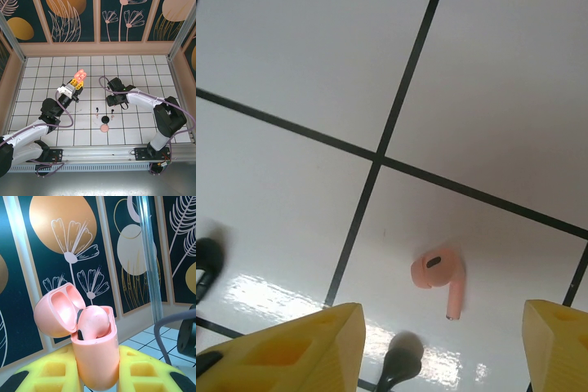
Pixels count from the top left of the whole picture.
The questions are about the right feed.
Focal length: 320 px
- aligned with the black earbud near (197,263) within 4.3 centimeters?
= No.
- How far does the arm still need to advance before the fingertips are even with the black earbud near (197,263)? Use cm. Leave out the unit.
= 4.2
